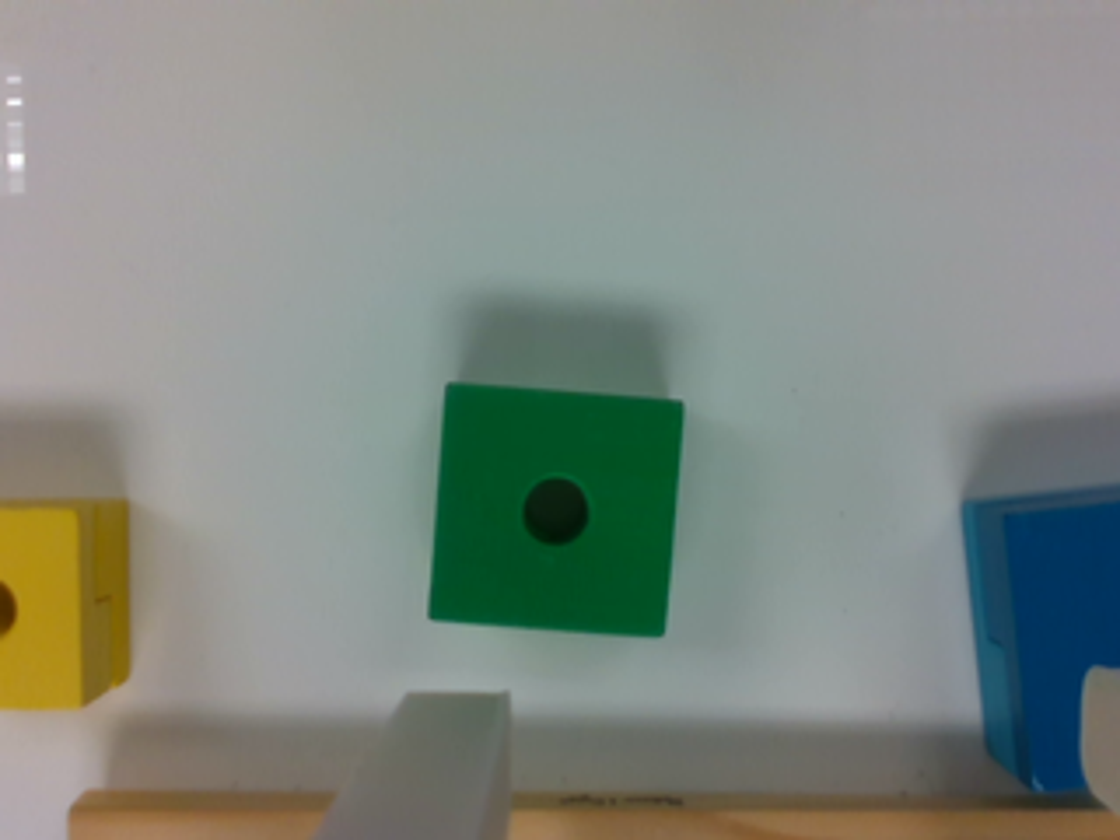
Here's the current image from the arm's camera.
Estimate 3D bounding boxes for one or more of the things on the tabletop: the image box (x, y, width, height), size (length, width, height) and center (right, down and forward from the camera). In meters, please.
- green cube block: [430, 385, 252, 252], [0.059, 0.059, 0.030], [-0.001, 0.022, 0.281] m

